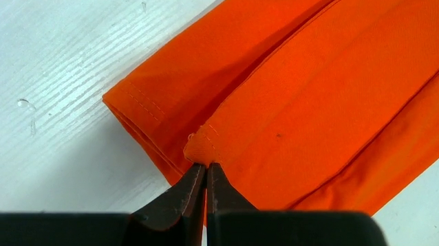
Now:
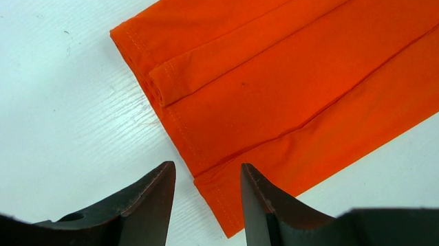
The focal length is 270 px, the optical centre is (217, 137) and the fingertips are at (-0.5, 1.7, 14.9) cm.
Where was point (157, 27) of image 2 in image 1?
[170, 83]
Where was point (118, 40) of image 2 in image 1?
[117, 108]
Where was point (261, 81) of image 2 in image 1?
[297, 129]
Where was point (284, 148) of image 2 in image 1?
[328, 201]
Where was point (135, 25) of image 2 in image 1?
[140, 83]
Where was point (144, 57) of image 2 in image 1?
[162, 126]
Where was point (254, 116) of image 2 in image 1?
[291, 170]
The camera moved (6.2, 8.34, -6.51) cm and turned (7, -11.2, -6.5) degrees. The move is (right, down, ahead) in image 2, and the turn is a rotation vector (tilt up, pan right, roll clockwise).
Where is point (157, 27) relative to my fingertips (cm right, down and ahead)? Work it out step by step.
Same point in image 1: (170, 83)
Lens distortion: small
With the camera's turn undone = (170, 83) rotated by (-7, 11.2, 6.5) degrees = (228, 115)
Disparity in y = 115 - 27 = 88 px
Pixels from centre = 115 - 137 = -22 px
Depth = (focal length * move down - pixels from centre * move ahead) / disparity = (270 * 8.34 - (-22) * (-6.51)) / 88 = (2251.8 - 143.22) / 88 = 2108.58 / 88 = 24.0 cm
Right of the camera = (x - centre x) * depth / focal length = (157 - 217) * 24.0 / 270 = -5.3 cm
Down from the camera = (y - centre y) * depth / focal length = (27 - 137) * 24.0 / 270 = -9.8 cm
Offset = (right, down, depth) - fingertips = (-5.3, -9.8, 24.0) - (-0.5, 1.7, 14.9) = (-4.8, -11.5, 9.1) cm
Would closing now pinch that exact spot? no
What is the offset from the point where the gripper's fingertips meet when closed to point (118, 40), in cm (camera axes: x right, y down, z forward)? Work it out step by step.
Same point in image 1: (117, 108)
Lens distortion: small
With the camera's turn undone = (117, 108) rotated by (-7, 11.2, 6.5) degrees = (176, 134)
Disparity in y = 134 - 40 = 94 px
Pixels from centre = 134 - 137 = -3 px
Depth = (focal length * move down - pixels from centre * move ahead) / disparity = (270 * 8.34 - (-3) * (-6.51)) / 94 = (2251.8 - 19.53) / 94 = 2232.27 / 94 = 23.7 cm
Right of the camera = (x - centre x) * depth / focal length = (118 - 217) * 23.7 / 270 = -8.7 cm
Down from the camera = (y - centre y) * depth / focal length = (40 - 137) * 23.7 / 270 = -8.5 cm
Offset = (right, down, depth) - fingertips = (-8.7, -8.5, 23.7) - (-0.5, 1.7, 14.9) = (-8.2, -10.2, 8.8) cm
Would closing now pinch that exact spot? no
